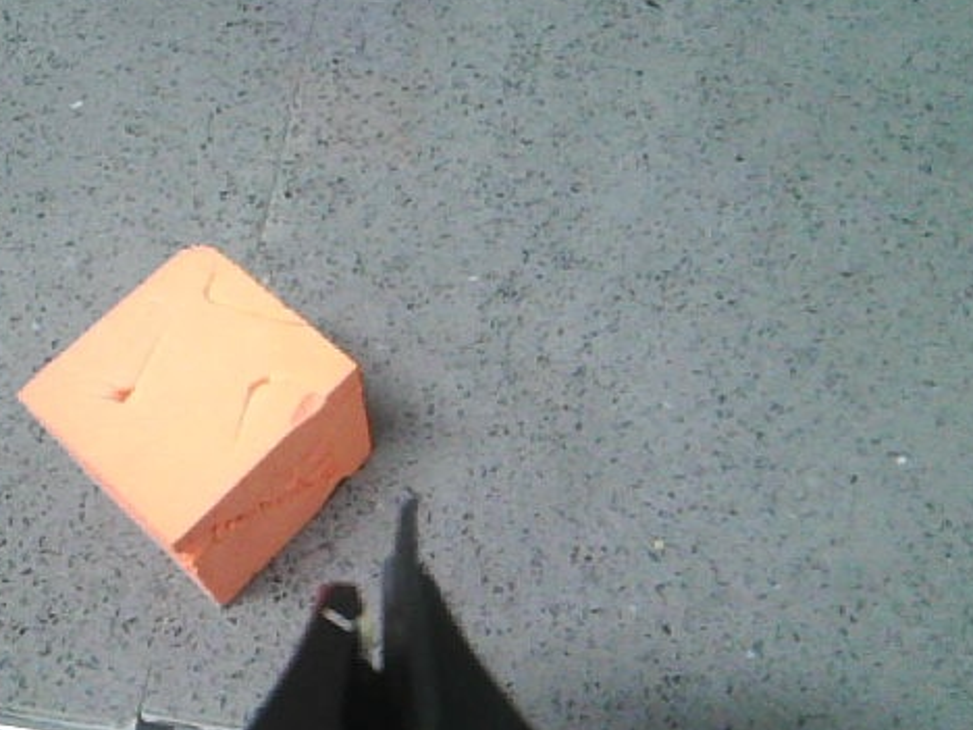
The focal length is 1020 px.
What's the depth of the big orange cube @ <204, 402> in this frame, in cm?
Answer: 25.0
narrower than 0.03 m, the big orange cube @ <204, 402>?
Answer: no
